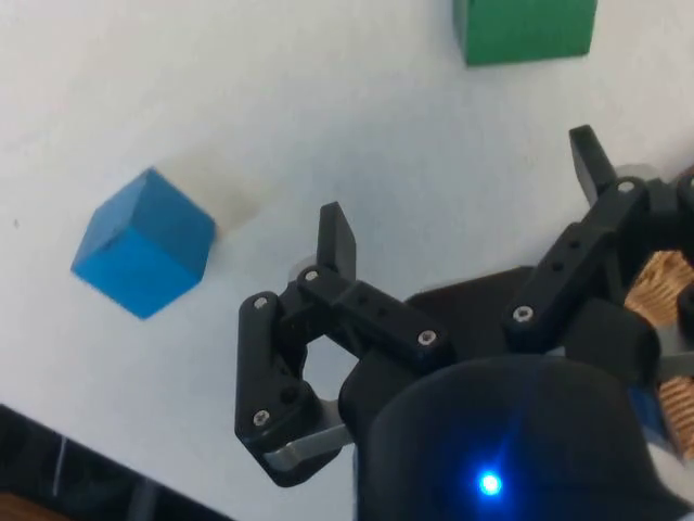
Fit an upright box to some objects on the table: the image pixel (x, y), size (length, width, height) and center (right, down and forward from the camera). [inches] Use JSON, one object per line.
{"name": "blue cube", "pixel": [145, 246], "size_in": [2.0, 1.9, 2.0], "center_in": [-4.3, -0.5, 14.3]}

